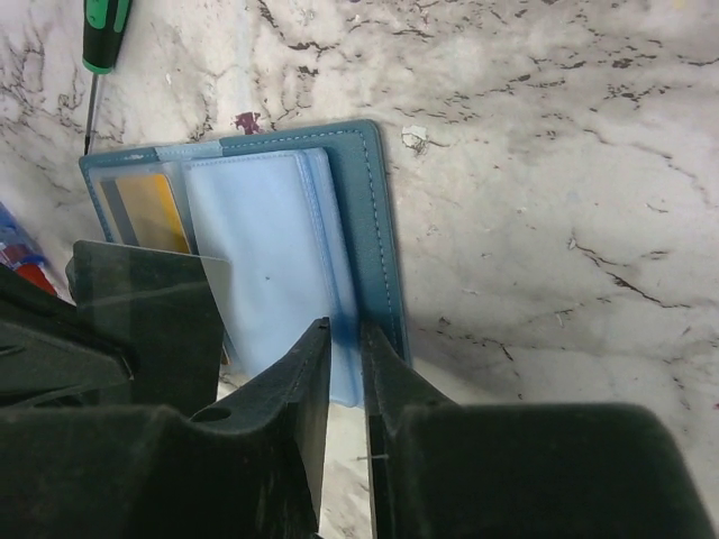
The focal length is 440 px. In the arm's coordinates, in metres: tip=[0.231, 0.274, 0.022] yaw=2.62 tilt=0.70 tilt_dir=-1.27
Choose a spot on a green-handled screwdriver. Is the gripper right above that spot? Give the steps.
Green-handled screwdriver: at (108, 30)
Spot straight below the gripper: (345, 330)
Offset right in the picture ≈ -0.097 m
Offset up in the picture ≈ 0.097 m
Picture right, in the arm's axes = (cos(yaw), sin(yaw)) = (cos(2.62), sin(2.62)) = (-0.867, 0.498)
Picture up, in the arm's axes = (-sin(yaw), cos(yaw)) = (-0.498, -0.867)
Move = offset right × picture right + offset up × picture up = -0.097 × (-0.867, 0.498) + 0.097 × (-0.498, -0.867) = (0.036, -0.132) m
New position = tip + move = (0.231, 0.274) + (0.036, -0.132) = (0.267, 0.142) m
Distance to move = √(0.036² + (-0.132)²) = 0.137 m
Lined up (within 0.02 m)? 0.137 ≥ 0.02, so no
